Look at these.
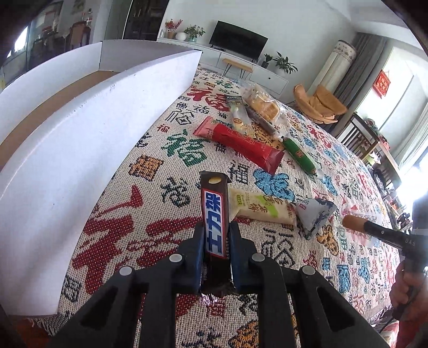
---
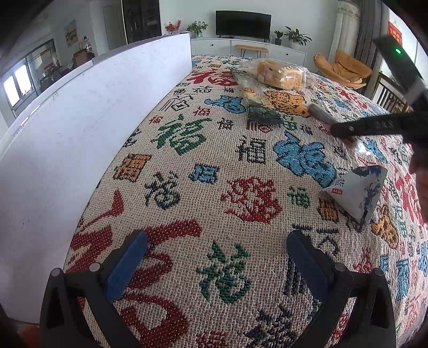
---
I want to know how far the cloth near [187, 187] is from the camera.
Approximately 134 mm.
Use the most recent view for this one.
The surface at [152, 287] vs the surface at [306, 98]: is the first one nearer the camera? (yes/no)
Yes
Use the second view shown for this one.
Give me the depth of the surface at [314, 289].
It's 61 mm away.
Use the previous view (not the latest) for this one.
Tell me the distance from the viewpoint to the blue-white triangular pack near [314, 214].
Around 183 mm.
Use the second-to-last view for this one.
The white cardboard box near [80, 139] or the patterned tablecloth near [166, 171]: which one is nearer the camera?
The white cardboard box is nearer.
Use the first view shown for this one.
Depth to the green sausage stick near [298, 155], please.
I'd estimate 291 mm.
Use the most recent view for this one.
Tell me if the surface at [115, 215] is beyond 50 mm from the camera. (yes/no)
Yes
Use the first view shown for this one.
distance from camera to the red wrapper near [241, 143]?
It's roughly 224 mm from the lens.
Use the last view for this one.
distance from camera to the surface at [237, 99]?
It's about 224 mm away.
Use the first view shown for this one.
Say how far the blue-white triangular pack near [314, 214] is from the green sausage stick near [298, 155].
Looks like 148 mm.
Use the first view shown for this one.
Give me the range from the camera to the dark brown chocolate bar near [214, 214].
It's about 115 mm away.
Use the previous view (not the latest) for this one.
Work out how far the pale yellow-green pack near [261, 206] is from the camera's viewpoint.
It's 178 mm away.
